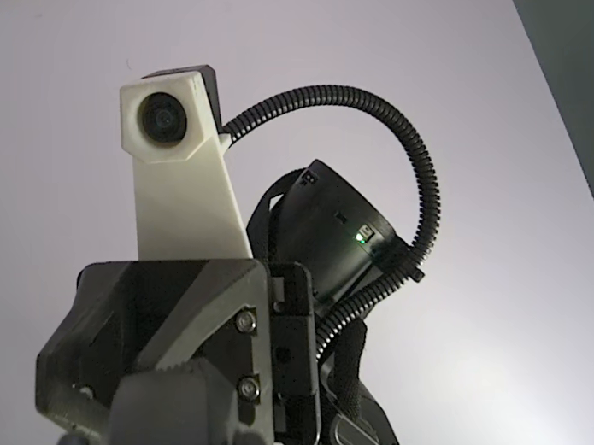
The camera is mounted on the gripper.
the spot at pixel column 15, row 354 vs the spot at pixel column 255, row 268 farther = The spot at pixel column 15, row 354
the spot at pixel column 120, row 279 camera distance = 8.4 in
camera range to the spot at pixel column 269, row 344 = 9.1 in
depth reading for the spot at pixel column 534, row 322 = 34.8 in
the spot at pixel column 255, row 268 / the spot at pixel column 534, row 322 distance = 29.3 in
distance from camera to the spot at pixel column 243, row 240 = 9.7 in
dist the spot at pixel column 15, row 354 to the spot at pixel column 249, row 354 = 23.7 in
